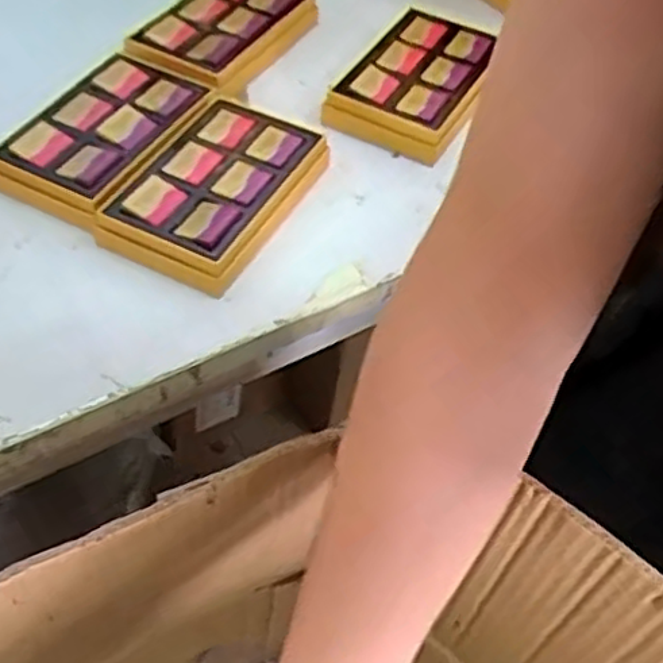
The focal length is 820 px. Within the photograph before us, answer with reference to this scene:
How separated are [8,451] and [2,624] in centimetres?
14.8

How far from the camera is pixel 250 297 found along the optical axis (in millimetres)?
568

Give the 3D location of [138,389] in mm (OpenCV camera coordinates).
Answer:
(-122, 37, 511)

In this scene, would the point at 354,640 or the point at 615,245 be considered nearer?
the point at 615,245

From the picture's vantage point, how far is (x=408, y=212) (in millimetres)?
632

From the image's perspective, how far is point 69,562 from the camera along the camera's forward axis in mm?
349

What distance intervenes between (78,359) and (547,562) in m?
0.302

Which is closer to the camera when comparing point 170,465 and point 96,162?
point 96,162

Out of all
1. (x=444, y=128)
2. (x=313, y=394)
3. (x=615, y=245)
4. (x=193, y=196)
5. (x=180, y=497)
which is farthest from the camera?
(x=313, y=394)

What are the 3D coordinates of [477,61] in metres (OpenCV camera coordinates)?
(0.127, -0.236, 0.722)

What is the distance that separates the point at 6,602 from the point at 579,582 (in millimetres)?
265

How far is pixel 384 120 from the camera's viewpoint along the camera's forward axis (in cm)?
67.7

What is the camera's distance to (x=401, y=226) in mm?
621

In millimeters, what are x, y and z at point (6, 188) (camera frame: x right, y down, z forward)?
(-246, -108, 607)

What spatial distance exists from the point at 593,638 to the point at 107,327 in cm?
33.7

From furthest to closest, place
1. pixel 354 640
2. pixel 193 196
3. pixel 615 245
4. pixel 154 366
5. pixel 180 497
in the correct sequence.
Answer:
pixel 193 196 → pixel 154 366 → pixel 180 497 → pixel 354 640 → pixel 615 245

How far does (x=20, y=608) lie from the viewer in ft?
1.163

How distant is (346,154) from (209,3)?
0.215 metres

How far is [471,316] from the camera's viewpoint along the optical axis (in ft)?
0.983

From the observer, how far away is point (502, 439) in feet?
1.063

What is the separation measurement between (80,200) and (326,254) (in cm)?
18.1

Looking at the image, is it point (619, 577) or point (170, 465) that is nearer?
point (619, 577)

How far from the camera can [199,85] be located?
66.3cm
